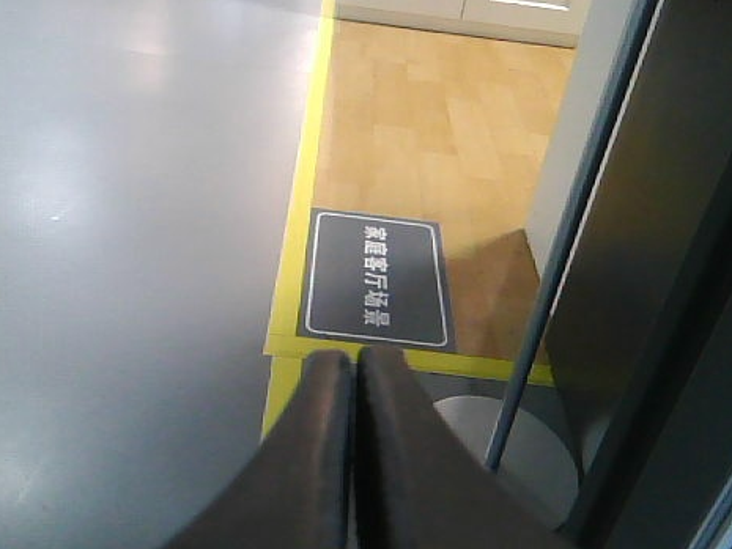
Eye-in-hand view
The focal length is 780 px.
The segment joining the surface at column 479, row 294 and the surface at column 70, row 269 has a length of 0.8 m.
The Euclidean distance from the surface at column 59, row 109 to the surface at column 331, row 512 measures 2.2 m.
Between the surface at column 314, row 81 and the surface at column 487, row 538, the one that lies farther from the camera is the surface at column 314, row 81.
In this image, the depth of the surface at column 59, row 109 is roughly 2.1 m.
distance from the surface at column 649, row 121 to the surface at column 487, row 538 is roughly 1.0 m
